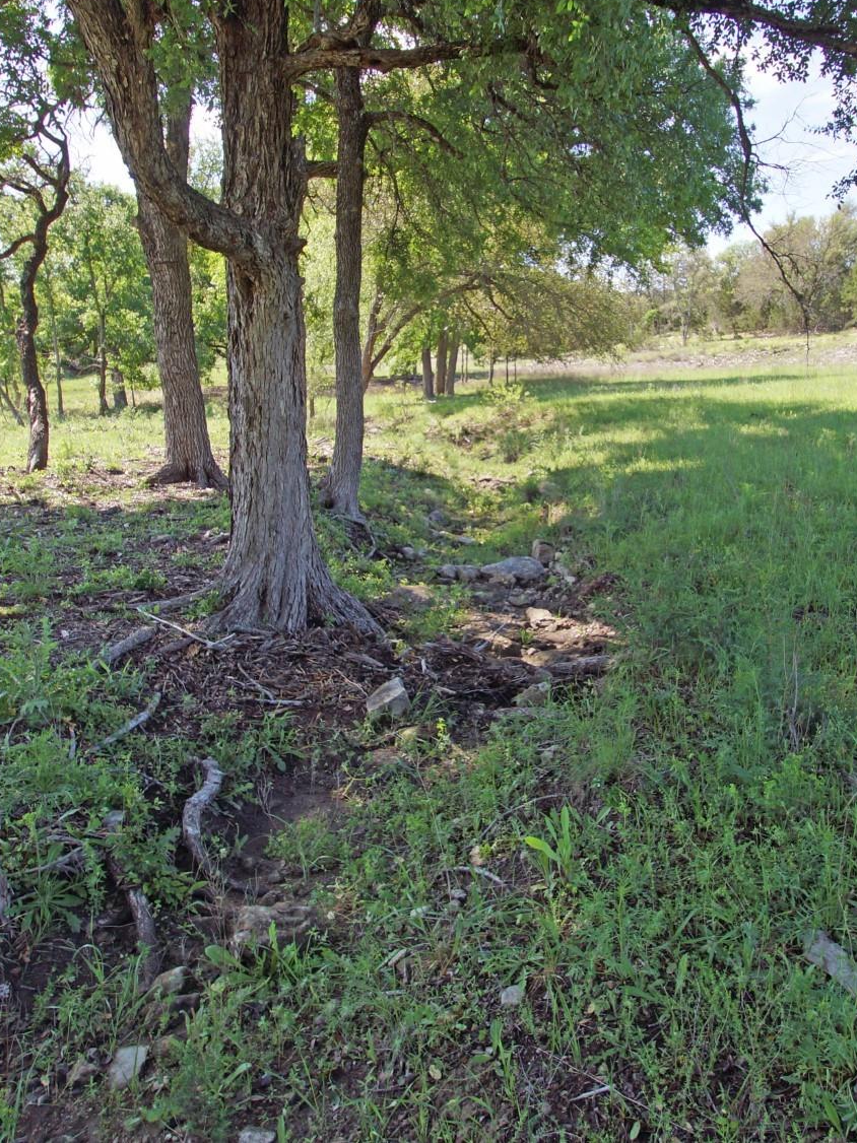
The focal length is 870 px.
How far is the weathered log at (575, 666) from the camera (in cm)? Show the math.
Opposite edges: (540, 671), (611, 663)
Actual size ≈ 38.6 cm
Size in the image = √((611 − 540)² + (671 − 663)²) = 71 px
Depth = focal length × actual size / size in the image = 870 × 38.6 / 71 = 473.0 cm
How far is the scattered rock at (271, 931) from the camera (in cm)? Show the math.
Opposite edges: (229, 938), (316, 915)
Actual size ≈ 26.5 cm
Size in the image = √((316 − 229)² + (938 − 915)²) = 90 px
Depth = focal length × actual size / size in the image = 870 × 26.5 / 90 = 256.2 cm
